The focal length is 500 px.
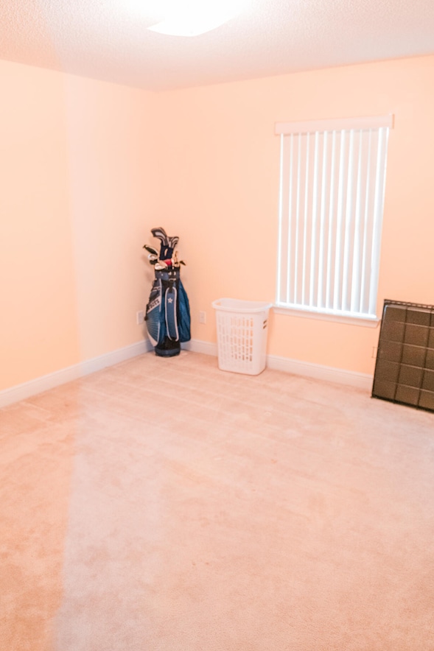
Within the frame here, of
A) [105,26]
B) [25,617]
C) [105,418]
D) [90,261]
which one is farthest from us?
[90,261]

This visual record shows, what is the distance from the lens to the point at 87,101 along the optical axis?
147 inches

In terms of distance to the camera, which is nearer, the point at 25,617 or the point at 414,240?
the point at 25,617

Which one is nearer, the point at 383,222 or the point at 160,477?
the point at 160,477

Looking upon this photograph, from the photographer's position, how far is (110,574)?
197cm

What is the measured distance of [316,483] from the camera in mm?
2548

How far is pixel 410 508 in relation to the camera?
2.34m

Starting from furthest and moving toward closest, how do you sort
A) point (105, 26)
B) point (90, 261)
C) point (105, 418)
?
point (90, 261), point (105, 418), point (105, 26)

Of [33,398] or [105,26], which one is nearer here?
[105,26]

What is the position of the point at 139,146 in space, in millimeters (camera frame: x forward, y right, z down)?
(4285, -672, -1560)

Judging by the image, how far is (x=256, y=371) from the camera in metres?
4.04

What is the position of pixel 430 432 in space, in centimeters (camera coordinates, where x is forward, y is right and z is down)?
(306, 132, 66)

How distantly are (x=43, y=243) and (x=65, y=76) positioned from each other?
47.5 inches

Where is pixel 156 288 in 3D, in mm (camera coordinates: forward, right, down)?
(4260, -519, -321)

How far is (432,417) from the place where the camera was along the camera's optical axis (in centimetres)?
327

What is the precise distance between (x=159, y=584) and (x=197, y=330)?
2.87 metres

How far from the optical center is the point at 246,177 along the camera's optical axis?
4.00 meters

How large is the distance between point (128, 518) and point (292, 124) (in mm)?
2895

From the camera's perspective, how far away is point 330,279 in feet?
12.3

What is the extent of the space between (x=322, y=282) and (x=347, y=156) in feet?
3.05

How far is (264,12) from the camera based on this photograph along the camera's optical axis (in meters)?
2.28

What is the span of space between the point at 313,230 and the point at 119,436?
6.73 ft

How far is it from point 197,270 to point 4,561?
115 inches
